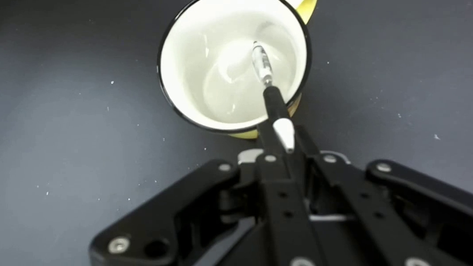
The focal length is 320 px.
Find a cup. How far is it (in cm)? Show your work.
Position in the image: (239, 15)
Opposite edges: (160, 47), (310, 62)
Span in pixels = sqrt((310 - 160)^2 + (62 - 47)^2) = 151 px
True span ≈ 9.3 cm
Depth = focal length * true span / span in pixels = 320 * 9.3 / 151 = 19.7 cm
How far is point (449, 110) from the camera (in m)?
0.245
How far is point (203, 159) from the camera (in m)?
0.280
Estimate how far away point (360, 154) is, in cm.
25.3
